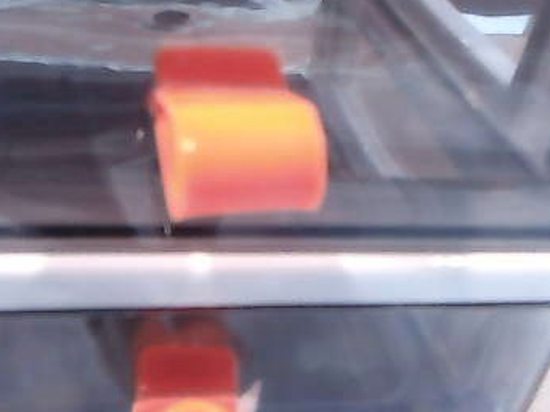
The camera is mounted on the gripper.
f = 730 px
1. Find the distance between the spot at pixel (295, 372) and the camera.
Approximately 11.5 centimetres.
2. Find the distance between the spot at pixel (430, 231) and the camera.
Approximately 10.6 centimetres.
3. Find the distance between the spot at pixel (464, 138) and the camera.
Approximately 10.0 centimetres.
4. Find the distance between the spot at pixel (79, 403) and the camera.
Approximately 11.1 centimetres.
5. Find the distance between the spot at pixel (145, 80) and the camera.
Approximately 8.5 centimetres.
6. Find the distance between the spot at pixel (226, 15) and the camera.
Approximately 8.4 centimetres.
